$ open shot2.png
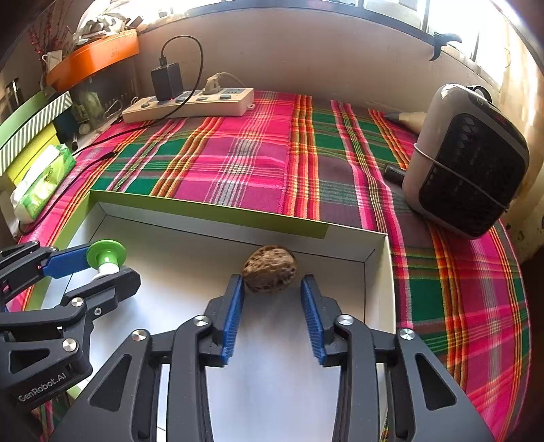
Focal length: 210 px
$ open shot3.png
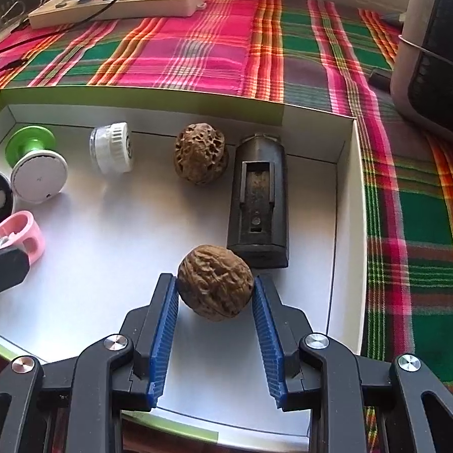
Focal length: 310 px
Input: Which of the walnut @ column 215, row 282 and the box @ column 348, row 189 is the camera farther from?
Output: the box
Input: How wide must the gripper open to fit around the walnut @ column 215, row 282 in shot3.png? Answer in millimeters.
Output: around 29 mm
